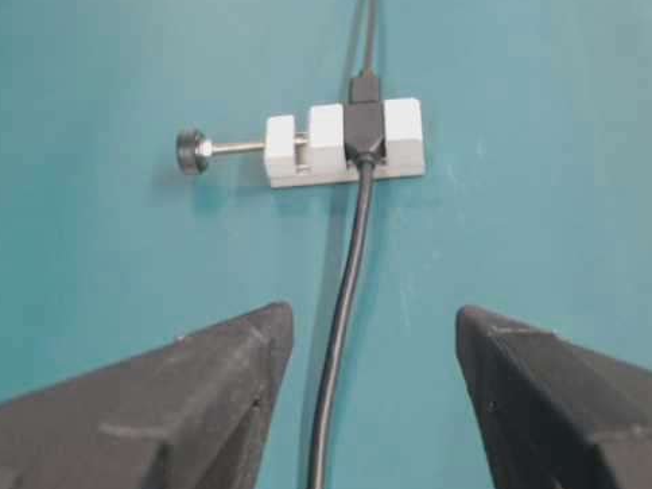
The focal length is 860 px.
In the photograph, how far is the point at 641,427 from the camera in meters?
0.09

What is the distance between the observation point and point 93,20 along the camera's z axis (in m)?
0.45

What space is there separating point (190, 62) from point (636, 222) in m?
0.22

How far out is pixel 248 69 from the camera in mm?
404

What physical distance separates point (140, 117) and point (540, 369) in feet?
1.00

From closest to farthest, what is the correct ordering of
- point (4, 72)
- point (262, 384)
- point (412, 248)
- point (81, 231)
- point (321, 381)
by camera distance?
point (262, 384), point (321, 381), point (412, 248), point (81, 231), point (4, 72)

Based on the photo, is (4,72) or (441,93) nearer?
(441,93)

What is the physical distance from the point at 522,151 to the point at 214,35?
169 mm

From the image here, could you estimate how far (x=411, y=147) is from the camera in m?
0.33

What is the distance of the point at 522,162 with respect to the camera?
1.117 feet

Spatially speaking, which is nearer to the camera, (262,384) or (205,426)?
(205,426)

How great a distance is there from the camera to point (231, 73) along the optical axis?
0.40 meters

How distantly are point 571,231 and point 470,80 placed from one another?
0.10m

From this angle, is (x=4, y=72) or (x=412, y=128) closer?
(x=412, y=128)

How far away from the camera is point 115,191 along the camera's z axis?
362 mm

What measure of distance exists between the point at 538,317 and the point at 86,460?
8.88 inches

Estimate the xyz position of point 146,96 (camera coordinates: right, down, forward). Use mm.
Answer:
(-83, -69, 401)

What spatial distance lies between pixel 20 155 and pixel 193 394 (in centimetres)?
31.1

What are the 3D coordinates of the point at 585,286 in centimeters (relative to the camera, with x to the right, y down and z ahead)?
(9.1, 1.5, 29.8)

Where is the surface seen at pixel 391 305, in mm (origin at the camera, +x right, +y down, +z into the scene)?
(23, 22, 304)

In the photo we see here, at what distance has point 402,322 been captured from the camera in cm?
29.9

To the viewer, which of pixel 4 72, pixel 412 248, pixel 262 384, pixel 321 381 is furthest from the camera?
pixel 4 72

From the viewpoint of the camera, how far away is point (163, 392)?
0.10 m
